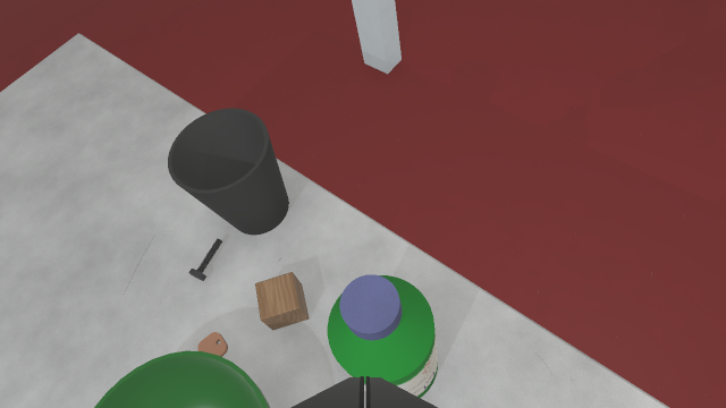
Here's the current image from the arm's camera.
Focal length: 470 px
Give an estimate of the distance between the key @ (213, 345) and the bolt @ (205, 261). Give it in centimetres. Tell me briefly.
Just about 7.3 centimetres.
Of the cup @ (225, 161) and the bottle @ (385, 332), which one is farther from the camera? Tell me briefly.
Looks like the cup.
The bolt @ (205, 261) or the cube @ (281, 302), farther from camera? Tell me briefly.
The bolt, I'd say.
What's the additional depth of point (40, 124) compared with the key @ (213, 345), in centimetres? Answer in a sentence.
Depth difference is 17.1 centimetres.
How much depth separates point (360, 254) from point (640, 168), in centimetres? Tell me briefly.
About 100.6 centimetres further away.
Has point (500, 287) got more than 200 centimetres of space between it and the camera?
no
